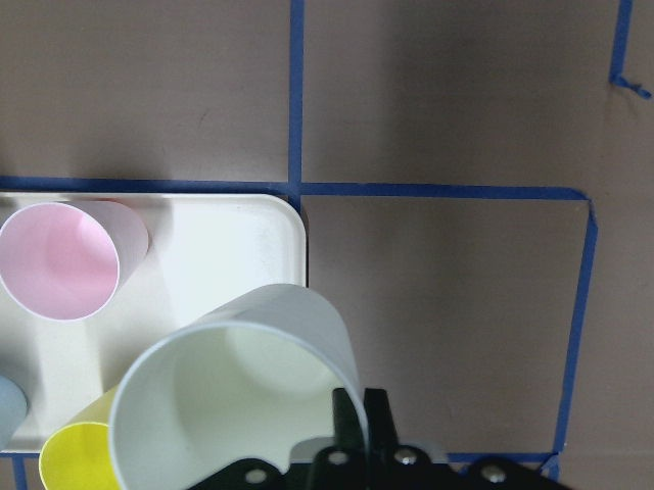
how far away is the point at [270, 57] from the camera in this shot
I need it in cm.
34.8 cm.
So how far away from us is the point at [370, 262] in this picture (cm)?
38.6 cm.
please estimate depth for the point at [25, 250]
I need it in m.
0.331 m.
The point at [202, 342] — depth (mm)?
191 mm.
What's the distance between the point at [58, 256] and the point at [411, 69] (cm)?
30.1 cm.
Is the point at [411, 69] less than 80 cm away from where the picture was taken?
Yes.
